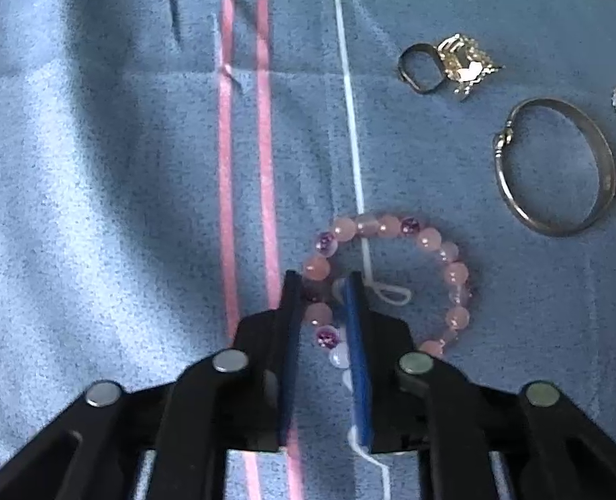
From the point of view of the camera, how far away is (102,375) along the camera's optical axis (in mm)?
126

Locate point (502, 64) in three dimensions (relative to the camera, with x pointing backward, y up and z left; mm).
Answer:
(-151, 77, -85)

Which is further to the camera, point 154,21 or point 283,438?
point 154,21

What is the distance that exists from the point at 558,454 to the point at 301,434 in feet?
0.294

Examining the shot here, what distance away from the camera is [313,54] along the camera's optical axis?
145 mm

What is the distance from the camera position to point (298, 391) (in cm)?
13.0

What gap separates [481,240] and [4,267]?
0.180 metres

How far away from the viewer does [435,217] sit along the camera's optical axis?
0.141 meters

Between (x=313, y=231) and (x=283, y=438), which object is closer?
(x=283, y=438)

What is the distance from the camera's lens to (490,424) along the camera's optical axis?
68 mm

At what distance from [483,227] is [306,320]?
7.2 centimetres

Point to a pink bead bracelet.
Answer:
(429,244)

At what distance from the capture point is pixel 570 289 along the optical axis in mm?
142

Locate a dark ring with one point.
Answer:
(405,71)

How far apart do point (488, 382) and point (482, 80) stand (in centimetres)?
12.0

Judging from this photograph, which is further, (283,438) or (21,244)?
(21,244)

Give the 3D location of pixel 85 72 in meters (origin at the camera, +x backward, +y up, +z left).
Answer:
(-0.134, 0.066, 0.089)

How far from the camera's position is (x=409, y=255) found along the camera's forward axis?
0.139 meters

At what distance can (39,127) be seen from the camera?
0.132 metres
